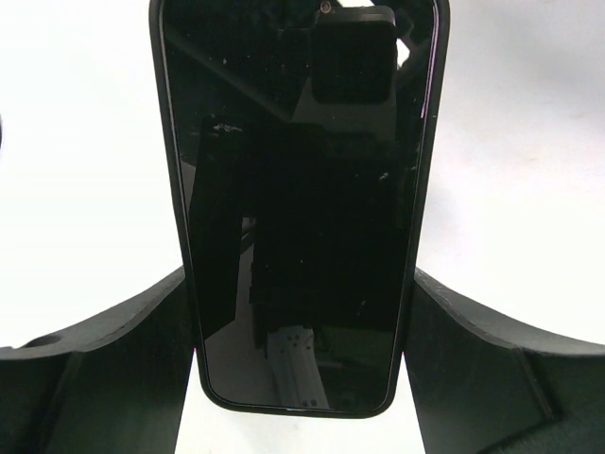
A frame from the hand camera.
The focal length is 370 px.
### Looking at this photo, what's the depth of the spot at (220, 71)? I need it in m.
0.102 metres

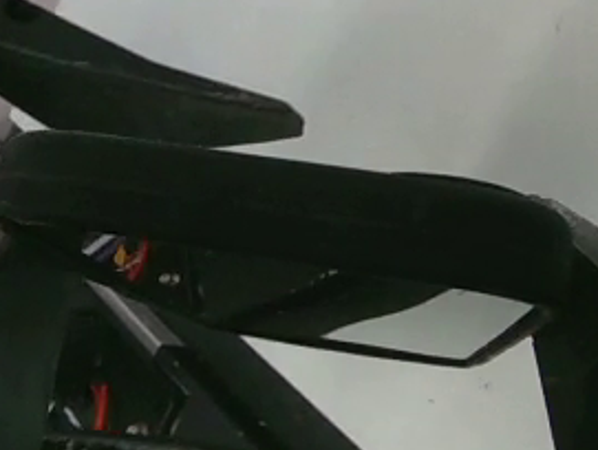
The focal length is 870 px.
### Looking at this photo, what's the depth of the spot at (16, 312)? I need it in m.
0.122 metres

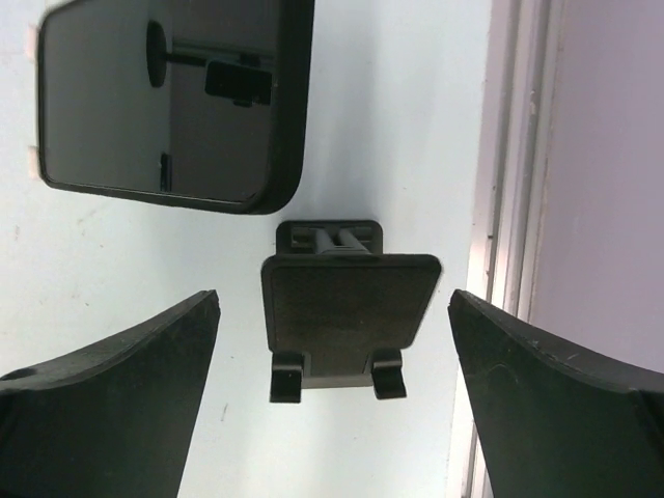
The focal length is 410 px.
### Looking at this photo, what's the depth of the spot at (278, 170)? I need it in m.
0.102 metres

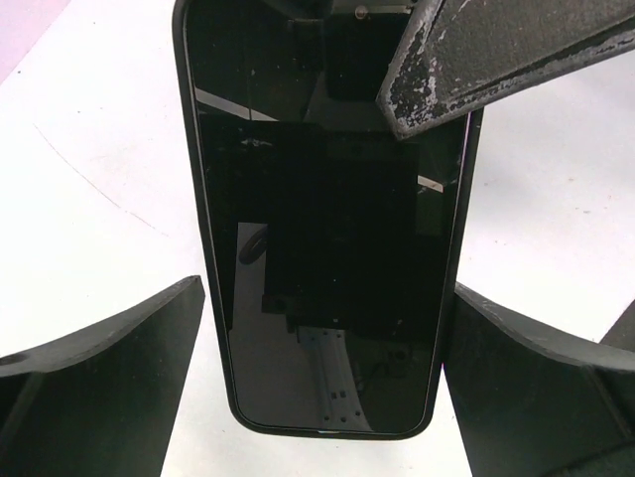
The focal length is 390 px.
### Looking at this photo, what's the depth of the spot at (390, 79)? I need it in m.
0.093 metres

